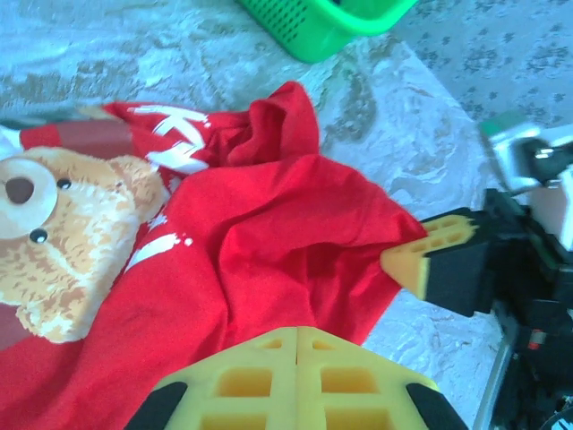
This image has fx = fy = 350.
Comparing the basket at [313, 29] and the red cloth at [289, 228], the object at the greater distance from the gripper's fingertips is the basket.
Taking the t-shirt at [172, 233] as reference, the basket at [313, 29] appears on the right side in the photo.
In image terms, the vertical direction the basket at [313, 29] must move to reach the t-shirt at [172, 233] is down.
the depth move for the basket at [313, 29] to reach the t-shirt at [172, 233], relative to the camera, is closer
